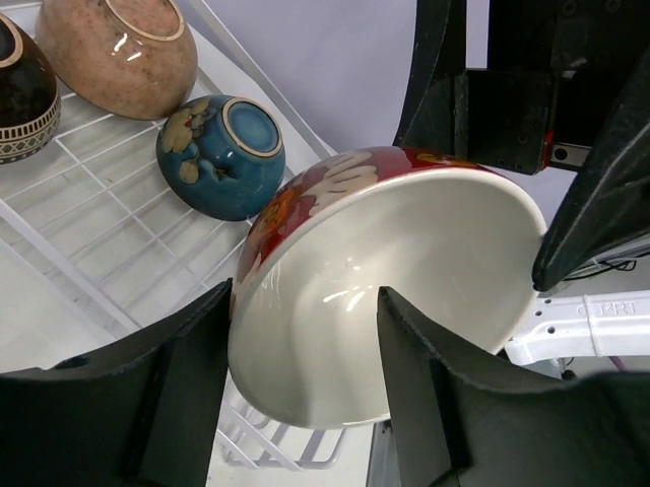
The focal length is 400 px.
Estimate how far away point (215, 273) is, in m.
0.397
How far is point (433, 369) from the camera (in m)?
0.077
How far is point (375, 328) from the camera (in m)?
0.173
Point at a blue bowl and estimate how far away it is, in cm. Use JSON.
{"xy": [223, 152], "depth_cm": 32.9}
